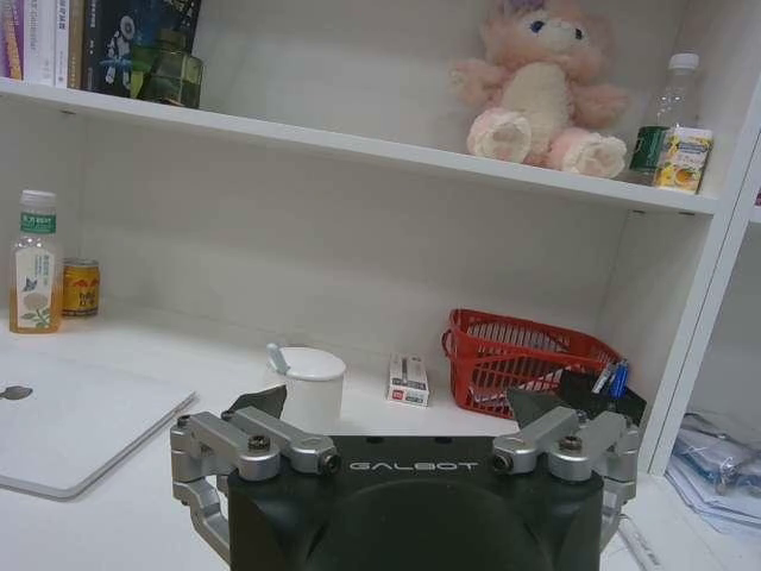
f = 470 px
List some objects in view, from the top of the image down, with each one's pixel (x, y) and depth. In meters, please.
- book: [112, 26]; 0.637 m
- book: [74, 60]; 0.631 m
- book: [61, 62]; 0.634 m
- green glass bottle: [164, 73]; 0.684 m
- book: [31, 76]; 0.649 m
- pink plush toy: [539, 96]; 0.628 m
- clear plastic bottle: [677, 105]; 0.595 m
- yellow drink carton: [683, 159]; 0.557 m
- gold drink can: [81, 289]; 0.746 m
- clear plastic bottle: [36, 293]; 0.660 m
- red plastic basket: [489, 355]; 0.648 m
- white mug: [313, 378]; 0.469 m
- small white box: [408, 383]; 0.682 m
- silver laptop: [70, 422]; 0.460 m

